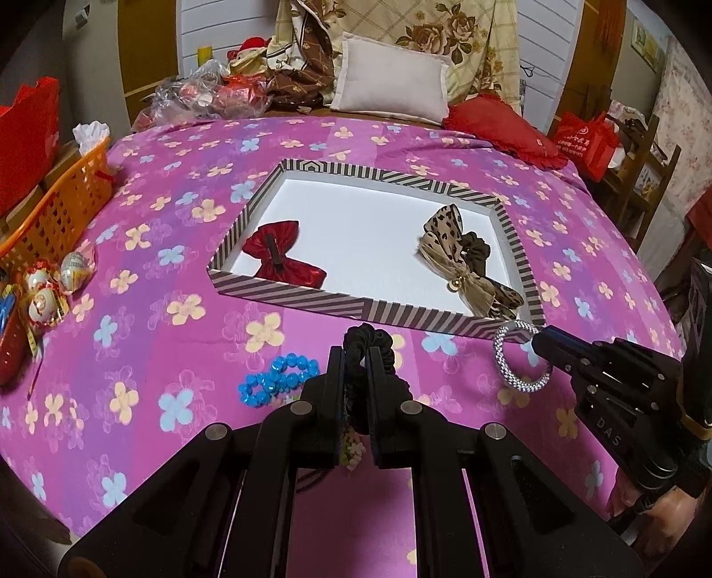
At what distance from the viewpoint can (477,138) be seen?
2.060 ft

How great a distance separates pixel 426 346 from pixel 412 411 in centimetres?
17.5

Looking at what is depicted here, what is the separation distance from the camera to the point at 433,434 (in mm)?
63

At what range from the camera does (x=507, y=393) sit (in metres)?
0.213

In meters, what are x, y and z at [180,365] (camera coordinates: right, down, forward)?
(-0.152, 0.066, 0.202)

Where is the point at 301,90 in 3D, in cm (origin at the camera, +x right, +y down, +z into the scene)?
(-15.5, -62.0, 67.2)

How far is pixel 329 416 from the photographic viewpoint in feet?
0.241

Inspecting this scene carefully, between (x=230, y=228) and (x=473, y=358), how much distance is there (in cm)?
27.0

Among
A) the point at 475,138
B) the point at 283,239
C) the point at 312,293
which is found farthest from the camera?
the point at 475,138

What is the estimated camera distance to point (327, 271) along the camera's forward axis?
28.0cm

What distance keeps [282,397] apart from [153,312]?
168 millimetres

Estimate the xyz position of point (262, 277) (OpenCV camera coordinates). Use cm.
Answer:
(-8.5, -1.3, 25.1)

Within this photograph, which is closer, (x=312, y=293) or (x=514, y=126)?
(x=312, y=293)

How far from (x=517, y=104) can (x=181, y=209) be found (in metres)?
1.198

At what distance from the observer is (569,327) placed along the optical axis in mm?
265

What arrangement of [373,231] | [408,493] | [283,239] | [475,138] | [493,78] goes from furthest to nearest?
1. [493,78]
2. [475,138]
3. [373,231]
4. [283,239]
5. [408,493]

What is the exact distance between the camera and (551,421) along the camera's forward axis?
0.193 m

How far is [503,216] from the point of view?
0.335 m

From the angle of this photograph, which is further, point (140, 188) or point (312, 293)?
point (140, 188)

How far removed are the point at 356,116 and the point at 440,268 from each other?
70.1 centimetres

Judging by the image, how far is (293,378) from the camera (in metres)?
0.193

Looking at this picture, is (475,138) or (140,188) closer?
(140,188)
